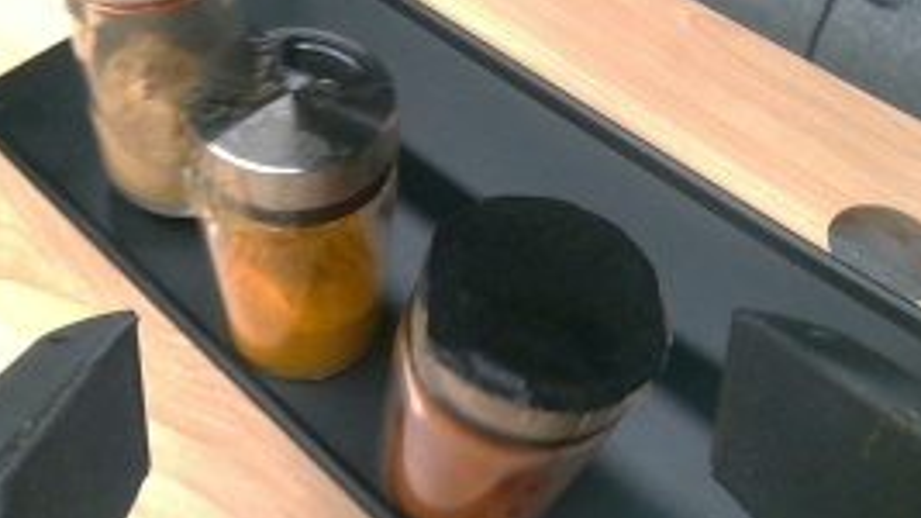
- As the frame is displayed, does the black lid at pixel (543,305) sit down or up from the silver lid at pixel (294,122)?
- Down
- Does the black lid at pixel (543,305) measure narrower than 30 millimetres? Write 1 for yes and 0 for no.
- 0
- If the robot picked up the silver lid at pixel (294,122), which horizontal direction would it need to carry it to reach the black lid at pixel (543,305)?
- Right
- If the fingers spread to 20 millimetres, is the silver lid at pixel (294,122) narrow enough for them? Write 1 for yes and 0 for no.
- 0
